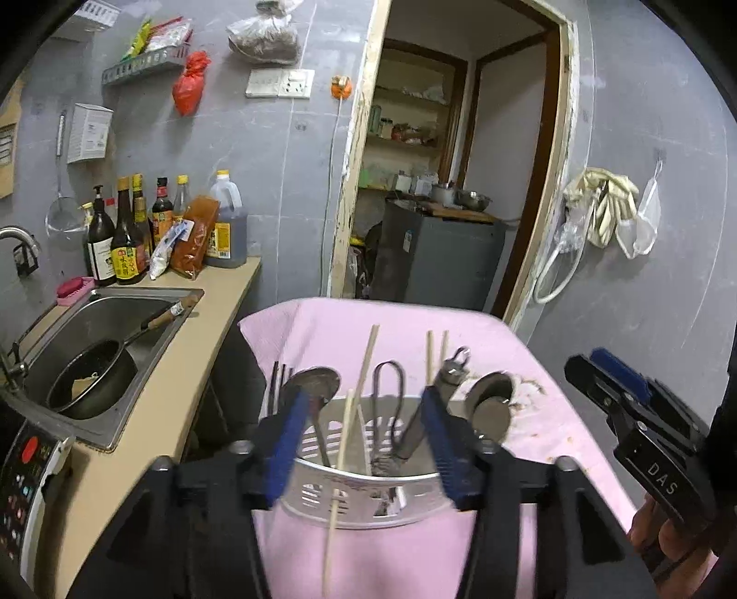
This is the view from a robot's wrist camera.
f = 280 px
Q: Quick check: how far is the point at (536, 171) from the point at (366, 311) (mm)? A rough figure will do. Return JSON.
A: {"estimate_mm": 908}
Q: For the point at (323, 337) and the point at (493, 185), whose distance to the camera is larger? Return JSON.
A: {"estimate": "point at (493, 185)"}
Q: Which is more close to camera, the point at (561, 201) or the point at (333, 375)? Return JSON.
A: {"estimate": "point at (333, 375)"}
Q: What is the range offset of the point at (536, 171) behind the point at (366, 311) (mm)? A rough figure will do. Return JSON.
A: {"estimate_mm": 290}
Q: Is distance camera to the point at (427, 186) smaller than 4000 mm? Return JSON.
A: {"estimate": true}
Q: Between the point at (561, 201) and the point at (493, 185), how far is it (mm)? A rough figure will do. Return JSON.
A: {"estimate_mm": 697}
